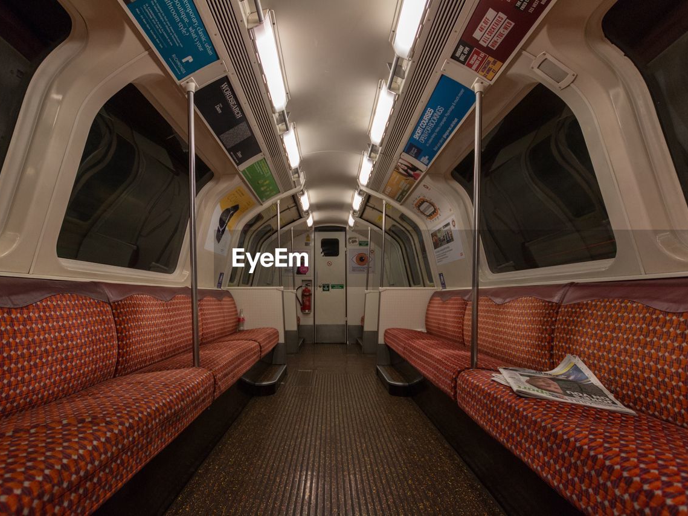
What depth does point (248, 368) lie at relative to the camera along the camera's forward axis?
2815 millimetres

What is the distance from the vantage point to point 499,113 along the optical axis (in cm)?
294

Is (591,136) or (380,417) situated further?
(380,417)

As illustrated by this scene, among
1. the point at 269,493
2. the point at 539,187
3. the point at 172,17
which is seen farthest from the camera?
the point at 539,187

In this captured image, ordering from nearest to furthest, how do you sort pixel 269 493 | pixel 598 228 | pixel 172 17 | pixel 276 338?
pixel 269 493 → pixel 172 17 → pixel 598 228 → pixel 276 338

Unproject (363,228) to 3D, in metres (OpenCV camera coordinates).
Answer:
(0.49, -0.77, 8.31)

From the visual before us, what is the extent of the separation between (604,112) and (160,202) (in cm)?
379

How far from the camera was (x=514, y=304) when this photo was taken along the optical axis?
258cm

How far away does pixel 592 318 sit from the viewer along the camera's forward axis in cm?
181

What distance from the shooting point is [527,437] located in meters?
1.28

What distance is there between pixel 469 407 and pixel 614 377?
2.23 ft

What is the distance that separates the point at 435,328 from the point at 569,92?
2996 millimetres

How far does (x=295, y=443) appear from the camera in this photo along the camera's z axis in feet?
7.19

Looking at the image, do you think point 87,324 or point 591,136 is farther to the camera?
point 591,136

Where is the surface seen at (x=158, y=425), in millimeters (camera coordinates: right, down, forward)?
(-771, 695, 1295)

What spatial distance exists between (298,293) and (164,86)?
232 inches

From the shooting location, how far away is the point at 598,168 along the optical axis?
83.4 inches

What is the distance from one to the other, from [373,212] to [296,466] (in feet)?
18.3

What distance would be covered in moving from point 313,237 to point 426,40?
6.14 meters

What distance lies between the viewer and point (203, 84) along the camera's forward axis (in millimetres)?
2501

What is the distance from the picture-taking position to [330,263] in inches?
322

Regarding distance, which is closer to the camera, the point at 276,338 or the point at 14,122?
the point at 14,122

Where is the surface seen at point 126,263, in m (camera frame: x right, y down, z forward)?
(-1.98, 0.05, 2.83)
